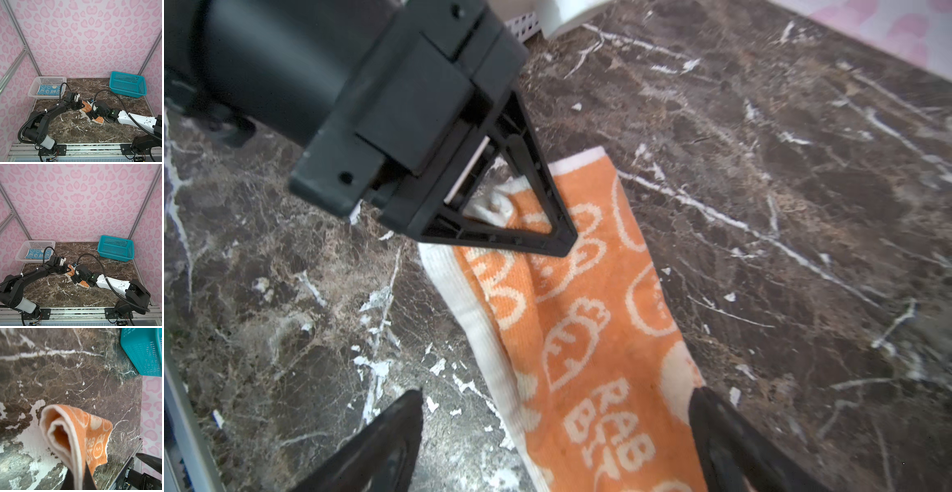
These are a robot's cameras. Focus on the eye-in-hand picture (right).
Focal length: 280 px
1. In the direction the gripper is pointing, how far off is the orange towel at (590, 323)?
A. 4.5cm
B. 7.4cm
B
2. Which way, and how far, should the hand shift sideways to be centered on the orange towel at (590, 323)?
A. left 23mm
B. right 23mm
B
